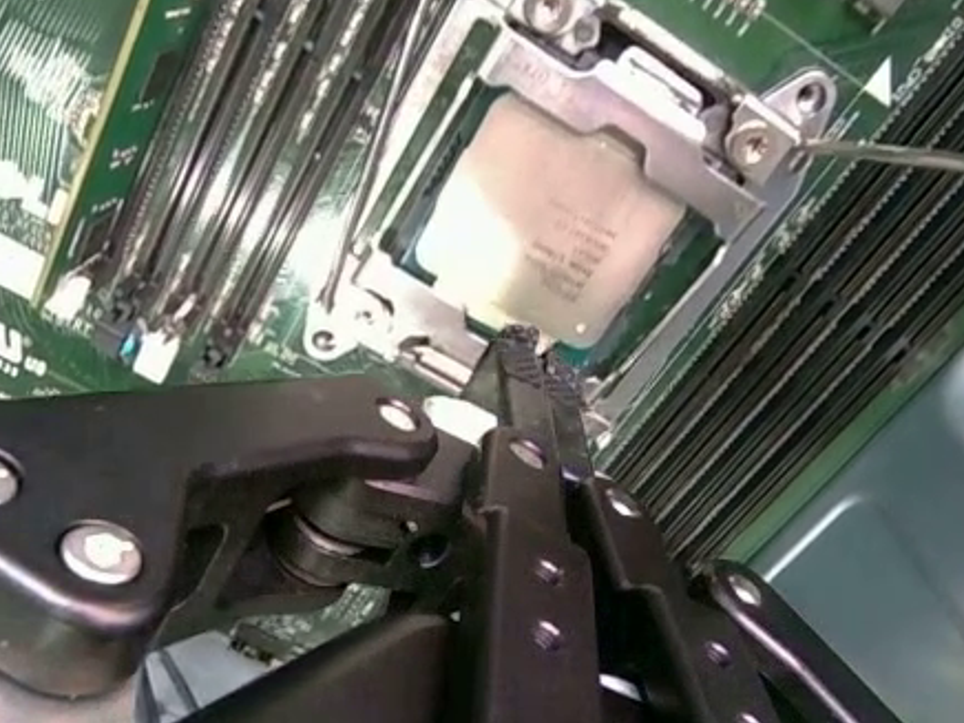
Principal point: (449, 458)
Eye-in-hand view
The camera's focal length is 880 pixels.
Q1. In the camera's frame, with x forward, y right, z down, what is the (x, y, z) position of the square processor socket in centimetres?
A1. (17.4, 2.0, -4.5)

